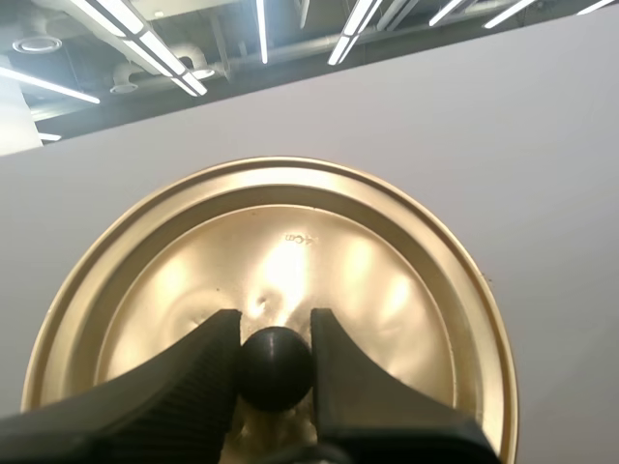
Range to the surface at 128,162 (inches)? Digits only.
15.9

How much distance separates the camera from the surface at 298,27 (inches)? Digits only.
165.7

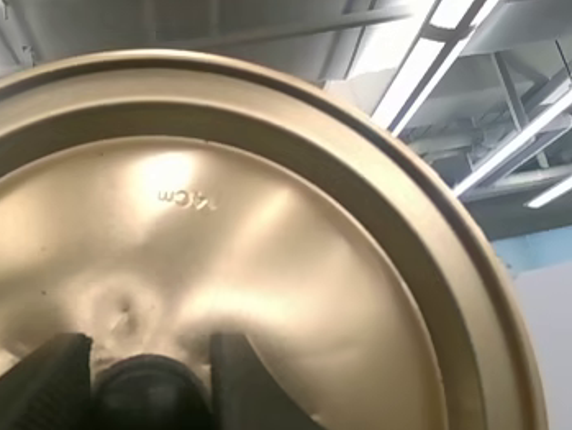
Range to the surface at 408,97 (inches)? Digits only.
117.5

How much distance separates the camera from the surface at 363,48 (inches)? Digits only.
110.2

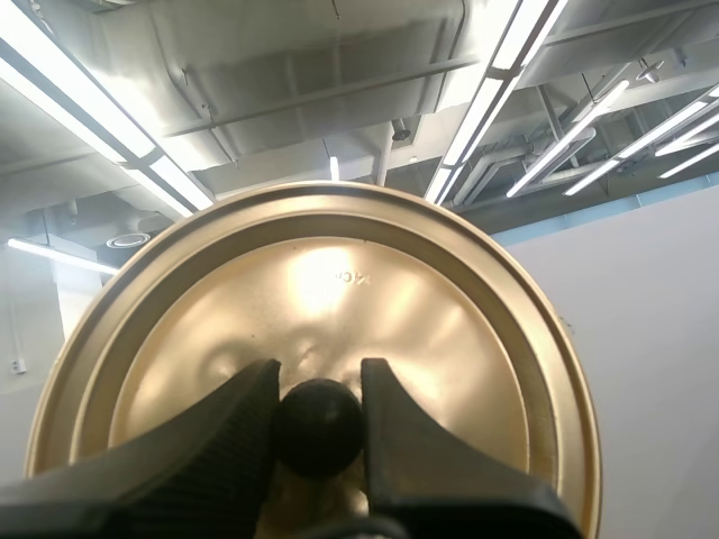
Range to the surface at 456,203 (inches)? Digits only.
215.6

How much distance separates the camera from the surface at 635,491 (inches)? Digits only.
23.7

